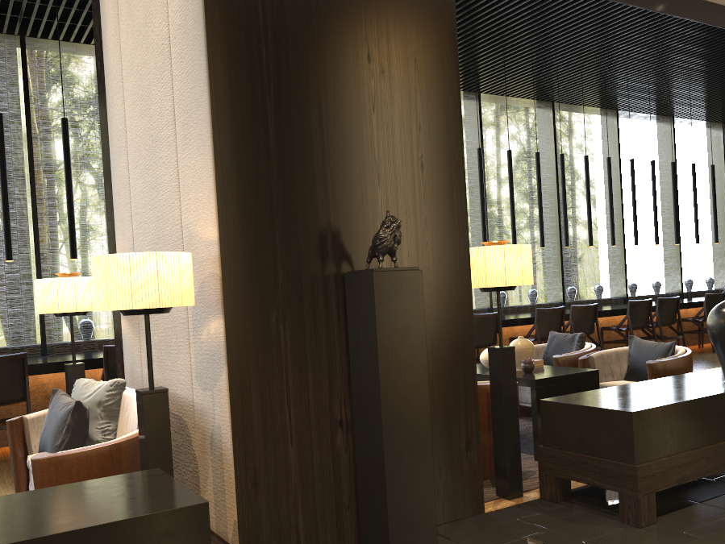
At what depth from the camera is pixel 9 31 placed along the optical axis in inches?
291

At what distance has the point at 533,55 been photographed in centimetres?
900

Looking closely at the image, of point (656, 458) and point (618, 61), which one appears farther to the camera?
point (618, 61)

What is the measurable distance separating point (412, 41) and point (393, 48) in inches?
4.6

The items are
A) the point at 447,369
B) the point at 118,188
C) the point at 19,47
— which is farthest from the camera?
the point at 19,47

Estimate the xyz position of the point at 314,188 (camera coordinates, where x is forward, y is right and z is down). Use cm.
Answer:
(307, -20, -36)

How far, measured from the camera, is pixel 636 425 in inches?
123

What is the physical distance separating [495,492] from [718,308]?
1541mm

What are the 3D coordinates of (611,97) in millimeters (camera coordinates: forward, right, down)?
(11131, 3872, -2715)

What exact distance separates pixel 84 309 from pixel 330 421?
2.01 m

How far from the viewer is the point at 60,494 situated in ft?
7.66

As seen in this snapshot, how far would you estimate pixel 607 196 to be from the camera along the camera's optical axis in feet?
40.1

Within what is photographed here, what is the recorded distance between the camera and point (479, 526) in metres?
3.24

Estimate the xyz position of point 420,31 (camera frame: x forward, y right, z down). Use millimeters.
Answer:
(3404, 274, -1127)

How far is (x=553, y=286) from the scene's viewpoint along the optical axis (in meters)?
11.3

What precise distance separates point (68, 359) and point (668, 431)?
16.2ft

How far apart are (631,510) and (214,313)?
203cm

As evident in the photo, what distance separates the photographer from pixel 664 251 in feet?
42.6

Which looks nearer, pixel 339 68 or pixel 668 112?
pixel 339 68

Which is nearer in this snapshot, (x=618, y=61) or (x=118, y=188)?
(x=118, y=188)

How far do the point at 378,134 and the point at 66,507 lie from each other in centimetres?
198

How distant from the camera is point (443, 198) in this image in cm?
342

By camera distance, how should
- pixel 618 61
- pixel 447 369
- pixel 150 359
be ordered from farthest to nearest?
pixel 618 61
pixel 447 369
pixel 150 359
